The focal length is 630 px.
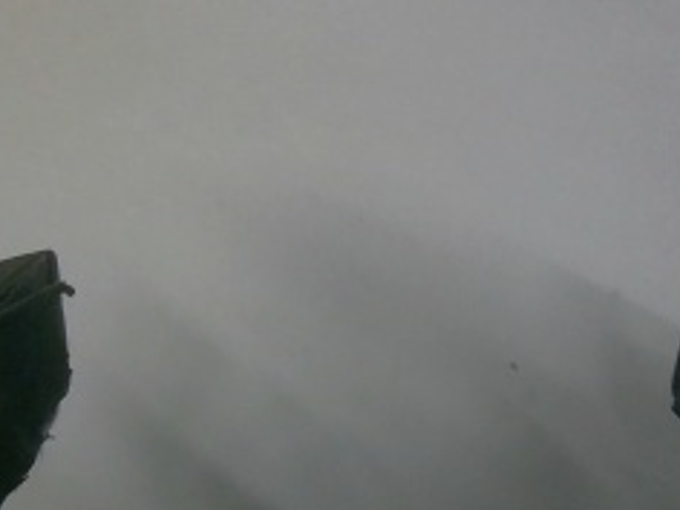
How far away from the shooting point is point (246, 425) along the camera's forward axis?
123 mm

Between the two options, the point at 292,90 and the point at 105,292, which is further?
the point at 292,90

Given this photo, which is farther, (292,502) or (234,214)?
(234,214)

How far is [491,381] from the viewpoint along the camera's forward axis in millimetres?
125

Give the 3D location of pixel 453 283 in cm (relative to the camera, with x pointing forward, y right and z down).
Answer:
(13.7, 2.4, 0.6)

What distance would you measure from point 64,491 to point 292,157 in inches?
3.61

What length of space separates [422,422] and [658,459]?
42 mm

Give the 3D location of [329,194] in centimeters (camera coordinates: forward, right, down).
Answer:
(15.3, -0.3, -1.5)

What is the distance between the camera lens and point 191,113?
6.75 inches

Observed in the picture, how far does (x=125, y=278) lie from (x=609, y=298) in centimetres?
10.6

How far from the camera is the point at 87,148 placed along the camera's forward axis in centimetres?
16.7

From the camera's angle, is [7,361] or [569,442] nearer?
[7,361]

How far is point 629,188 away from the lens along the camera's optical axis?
14.9 cm

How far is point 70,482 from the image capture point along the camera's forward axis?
0.12 meters

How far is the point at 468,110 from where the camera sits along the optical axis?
16.5 centimetres

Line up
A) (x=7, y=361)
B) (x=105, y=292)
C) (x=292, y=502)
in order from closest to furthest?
(x=7, y=361)
(x=292, y=502)
(x=105, y=292)

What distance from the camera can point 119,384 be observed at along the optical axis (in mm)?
129

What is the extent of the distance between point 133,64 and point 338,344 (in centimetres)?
11.1

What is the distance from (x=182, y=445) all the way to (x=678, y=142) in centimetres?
13.4

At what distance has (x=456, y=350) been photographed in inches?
5.08

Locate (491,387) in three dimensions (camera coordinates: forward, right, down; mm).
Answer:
(124, 29, 26)

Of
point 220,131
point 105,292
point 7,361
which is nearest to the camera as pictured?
point 7,361

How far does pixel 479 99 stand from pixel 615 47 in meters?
0.04
